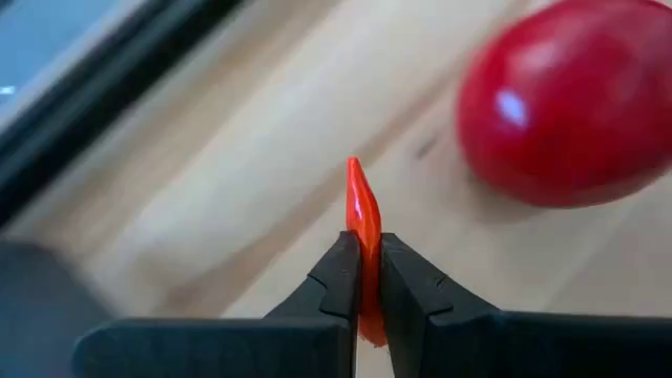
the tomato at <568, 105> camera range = 88 millimeters
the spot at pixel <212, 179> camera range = 144 millimeters
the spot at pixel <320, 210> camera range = 139 millimeters
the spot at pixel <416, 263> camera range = 82 millimeters
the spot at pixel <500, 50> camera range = 101 millimeters
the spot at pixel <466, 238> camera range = 135 millimeters
